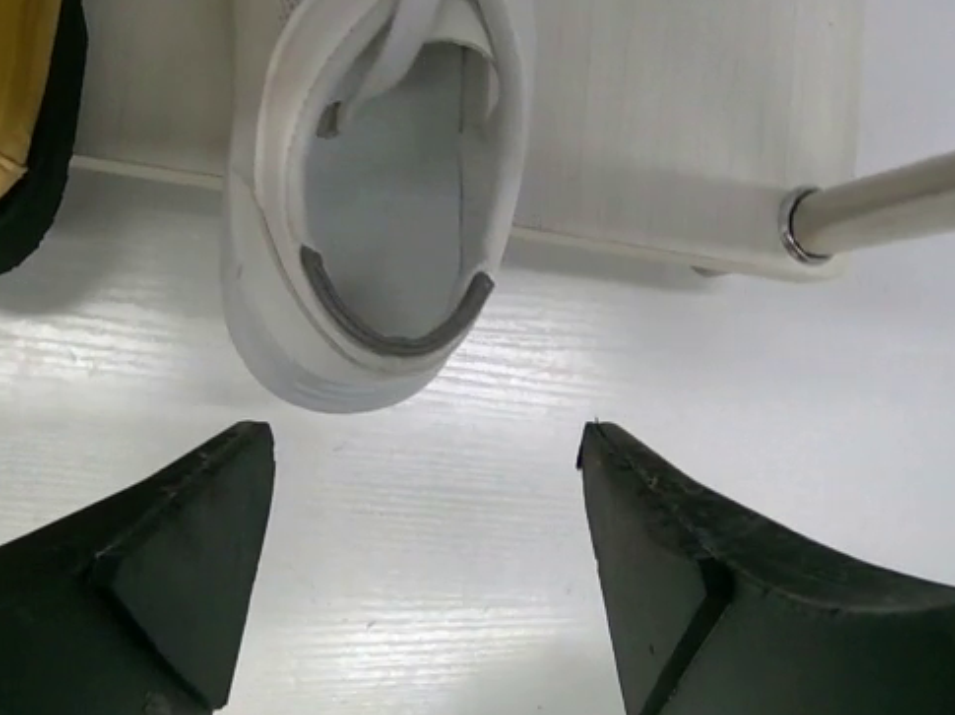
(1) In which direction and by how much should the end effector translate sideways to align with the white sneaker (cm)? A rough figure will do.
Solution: left by 1
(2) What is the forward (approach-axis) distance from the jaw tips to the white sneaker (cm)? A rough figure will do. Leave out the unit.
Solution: 8
